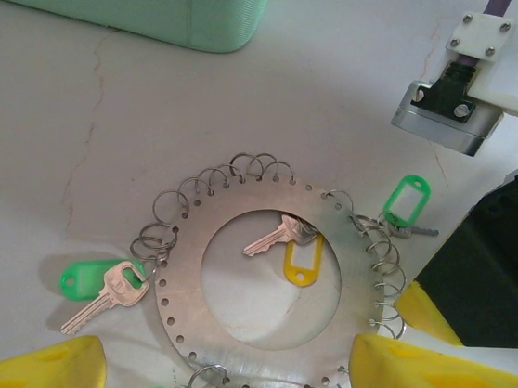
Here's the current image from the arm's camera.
Does moving the yellow-tagged key at column 302, row 277 rightward, as the camera sees it, eat into the gap between it and the pale green key tag at column 405, row 204?
Answer: yes
Would swinging the camera right bring the pale green key tag at column 405, row 204 closer to the middle of the image?
Answer: yes
